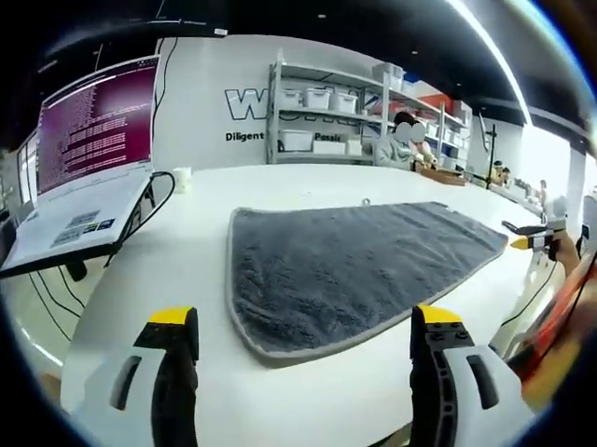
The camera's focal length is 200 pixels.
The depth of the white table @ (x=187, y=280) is 23.7 centimetres.
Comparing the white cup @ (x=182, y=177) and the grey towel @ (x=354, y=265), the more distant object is the white cup.
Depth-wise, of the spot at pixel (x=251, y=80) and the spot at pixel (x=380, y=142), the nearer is the spot at pixel (x=380, y=142).
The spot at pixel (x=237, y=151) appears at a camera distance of 249.1 centimetres.
